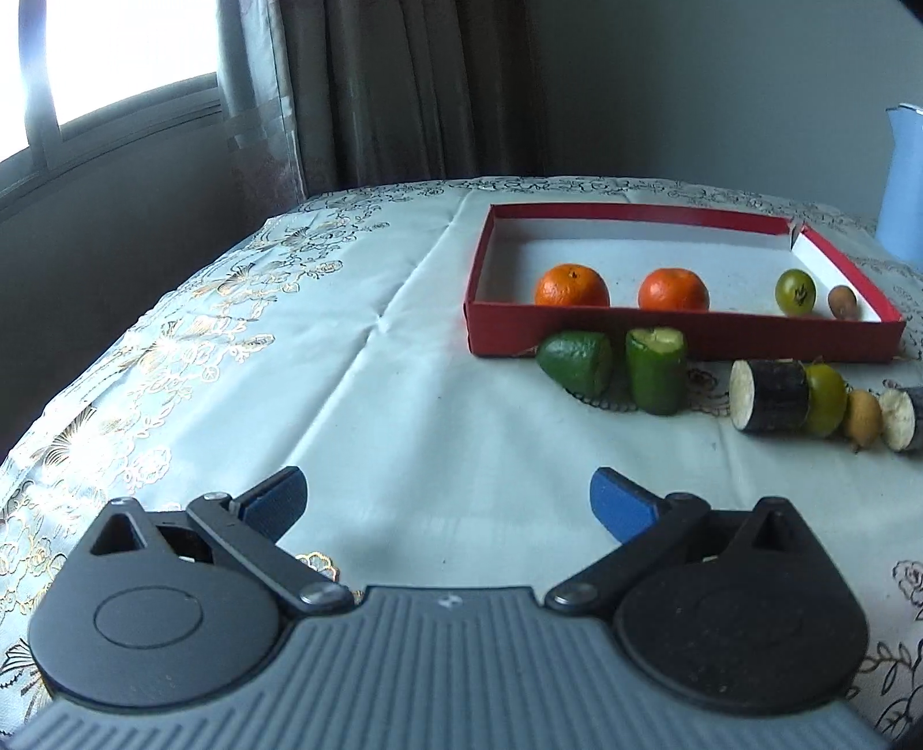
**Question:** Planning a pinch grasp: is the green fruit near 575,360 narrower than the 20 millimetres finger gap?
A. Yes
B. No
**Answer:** B

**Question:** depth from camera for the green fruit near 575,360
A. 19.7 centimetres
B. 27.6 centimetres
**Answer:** A

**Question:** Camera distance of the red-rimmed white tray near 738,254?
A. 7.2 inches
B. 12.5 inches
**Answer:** B

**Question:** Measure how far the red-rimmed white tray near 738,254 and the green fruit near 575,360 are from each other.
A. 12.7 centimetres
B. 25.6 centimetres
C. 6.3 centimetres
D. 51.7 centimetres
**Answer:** B

